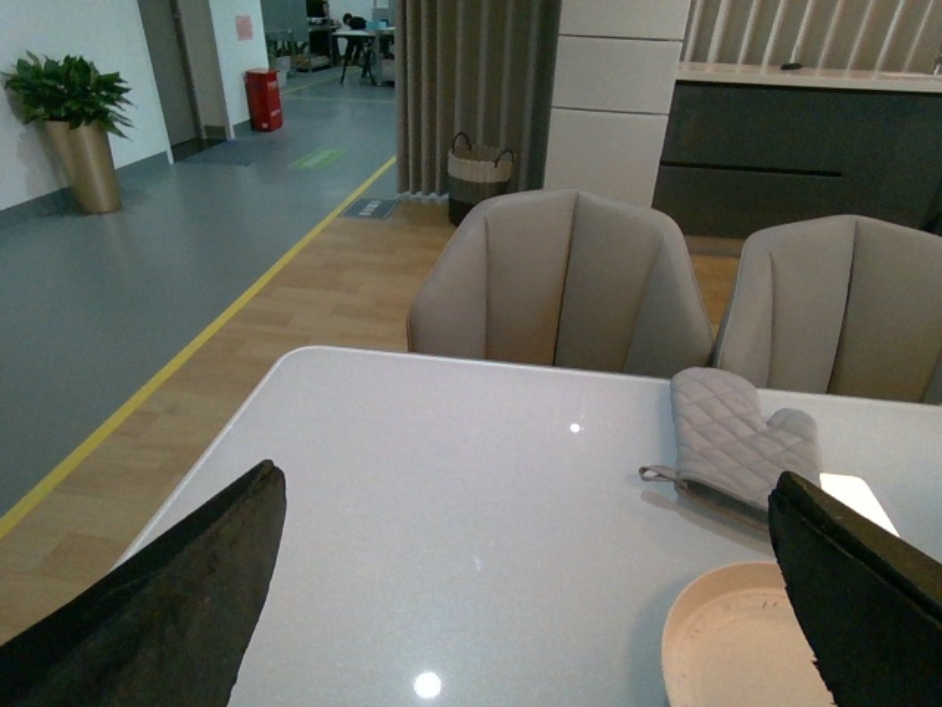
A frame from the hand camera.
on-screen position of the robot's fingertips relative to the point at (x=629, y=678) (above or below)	above
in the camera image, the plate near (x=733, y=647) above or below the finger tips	below
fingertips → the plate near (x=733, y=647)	0.432 m
